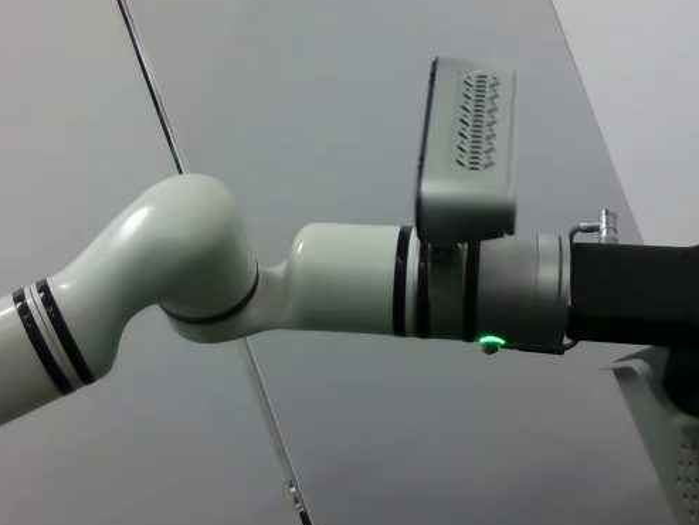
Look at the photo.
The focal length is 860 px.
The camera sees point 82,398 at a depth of 0.65 metres.
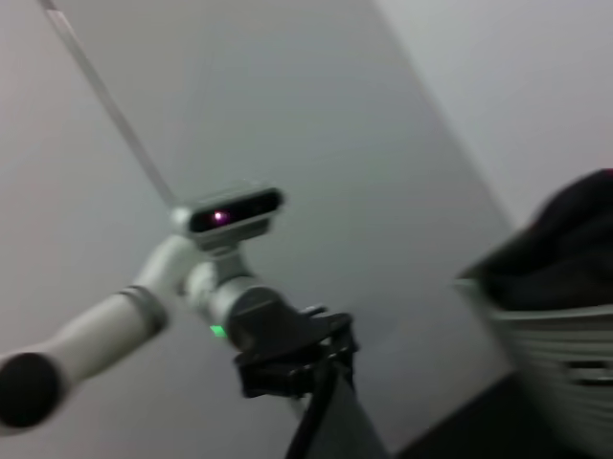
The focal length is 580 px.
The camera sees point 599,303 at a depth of 0.38 metres.
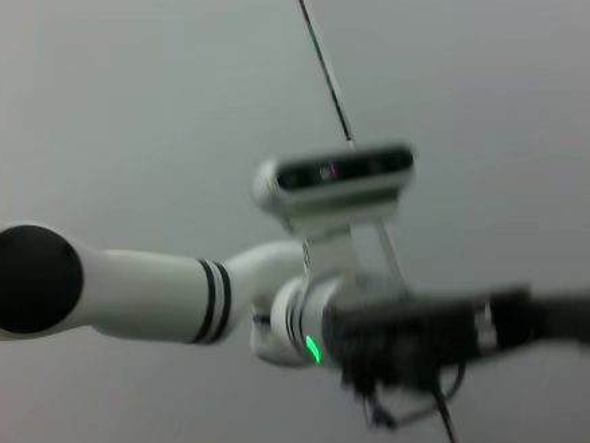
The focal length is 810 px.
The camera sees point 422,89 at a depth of 0.64 metres.
